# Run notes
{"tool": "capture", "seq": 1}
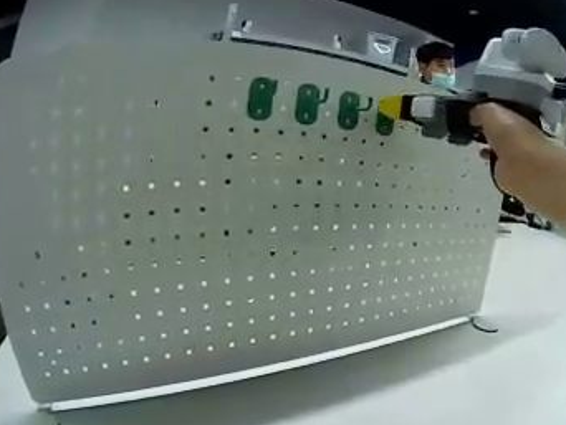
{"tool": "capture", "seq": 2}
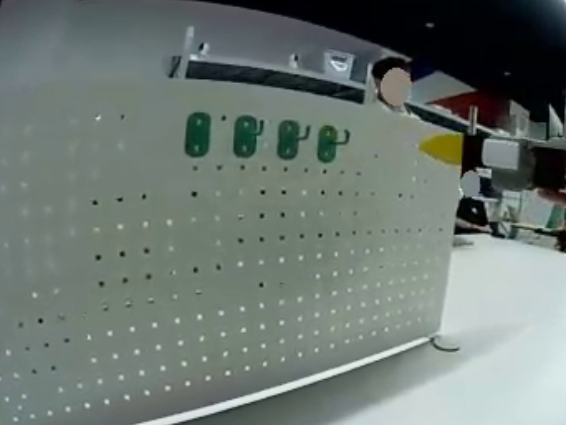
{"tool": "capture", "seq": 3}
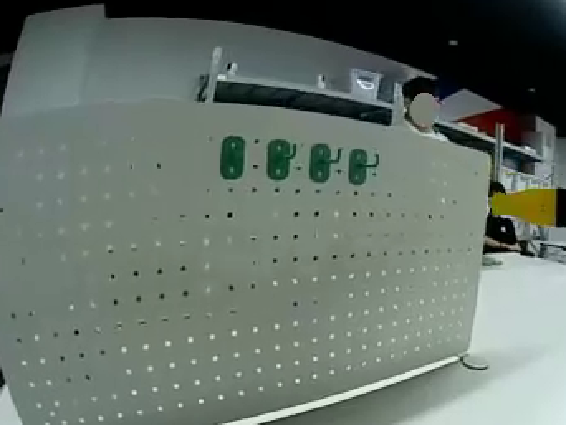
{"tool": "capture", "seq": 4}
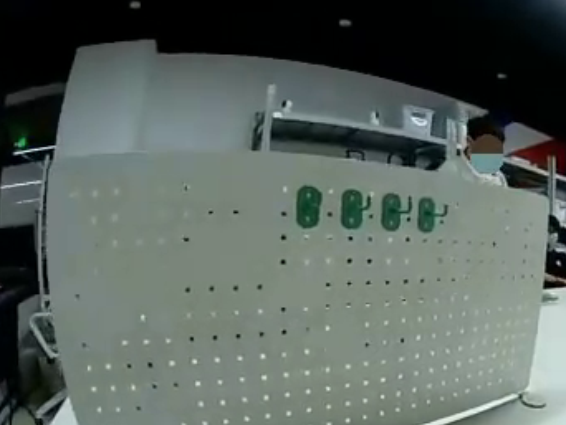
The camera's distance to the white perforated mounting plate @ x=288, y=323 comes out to 0.371 m.
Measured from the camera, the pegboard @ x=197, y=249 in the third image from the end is 0.357 m away.
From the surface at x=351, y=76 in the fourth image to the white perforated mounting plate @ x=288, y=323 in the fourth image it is 3.232 m.
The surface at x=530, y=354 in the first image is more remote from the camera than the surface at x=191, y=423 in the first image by 0.097 m.
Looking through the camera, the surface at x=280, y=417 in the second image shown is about 0.366 m away.
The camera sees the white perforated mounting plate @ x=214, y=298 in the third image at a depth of 0.364 m.
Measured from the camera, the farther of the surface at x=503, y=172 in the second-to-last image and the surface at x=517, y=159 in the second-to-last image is the surface at x=517, y=159 in the second-to-last image.
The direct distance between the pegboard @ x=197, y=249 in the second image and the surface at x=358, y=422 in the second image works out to 0.267 m.
